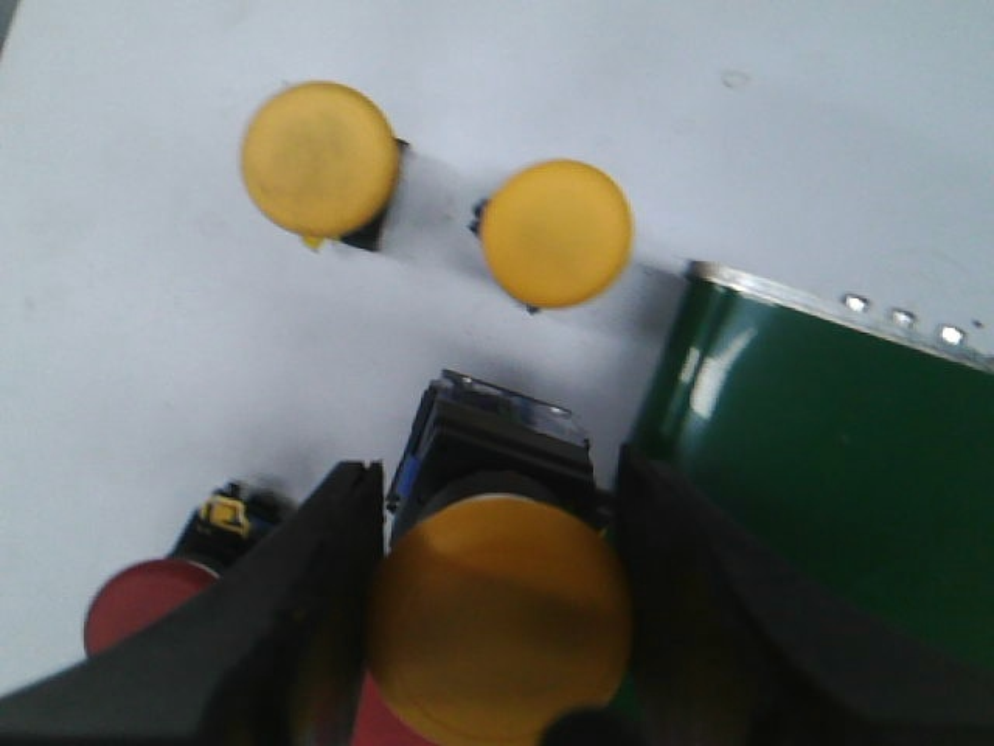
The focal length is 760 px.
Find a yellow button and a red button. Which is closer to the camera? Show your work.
Yellow button: pixel (500, 614), depth: about 10.5 cm
Red button: pixel (145, 603), depth: about 19.4 cm
Compare the depths: 10.5 < 19.4
Closer: yellow button
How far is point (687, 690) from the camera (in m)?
0.092
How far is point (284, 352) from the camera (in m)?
0.263
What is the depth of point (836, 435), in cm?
20.1
